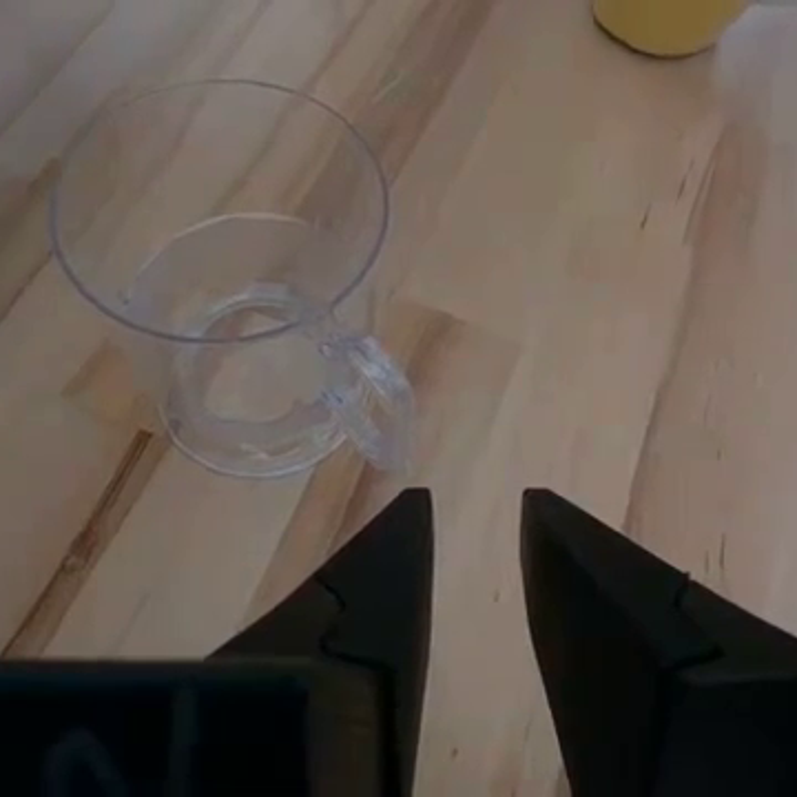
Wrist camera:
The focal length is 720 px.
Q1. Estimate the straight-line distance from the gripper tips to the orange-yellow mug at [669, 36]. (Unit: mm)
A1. That's about 274 millimetres.

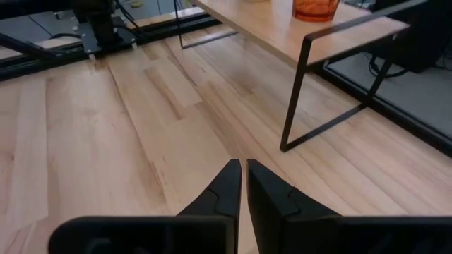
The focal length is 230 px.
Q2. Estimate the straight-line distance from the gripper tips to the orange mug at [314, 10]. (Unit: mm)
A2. That's about 308 millimetres.

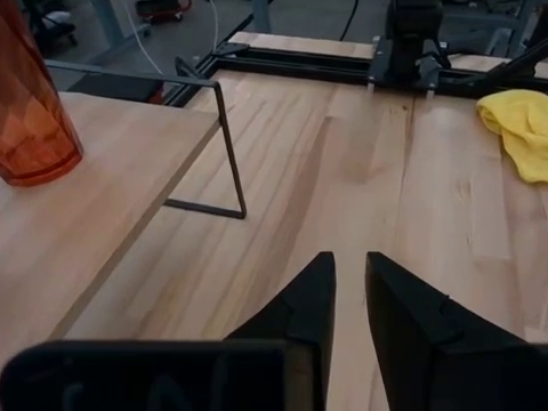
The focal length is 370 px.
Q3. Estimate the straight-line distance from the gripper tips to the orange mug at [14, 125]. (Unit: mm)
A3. That's about 276 millimetres.

